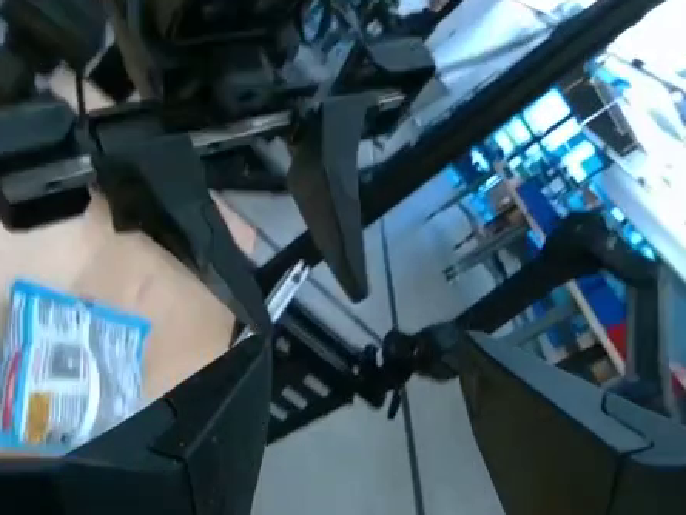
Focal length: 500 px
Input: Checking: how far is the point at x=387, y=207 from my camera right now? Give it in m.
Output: 0.57
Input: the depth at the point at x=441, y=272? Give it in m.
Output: 5.16
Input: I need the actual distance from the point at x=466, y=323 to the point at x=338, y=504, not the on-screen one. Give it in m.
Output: 1.49
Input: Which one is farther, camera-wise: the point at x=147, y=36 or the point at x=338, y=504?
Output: point at x=338, y=504
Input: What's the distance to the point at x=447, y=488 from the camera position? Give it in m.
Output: 2.73
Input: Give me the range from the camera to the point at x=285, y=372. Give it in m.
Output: 0.71
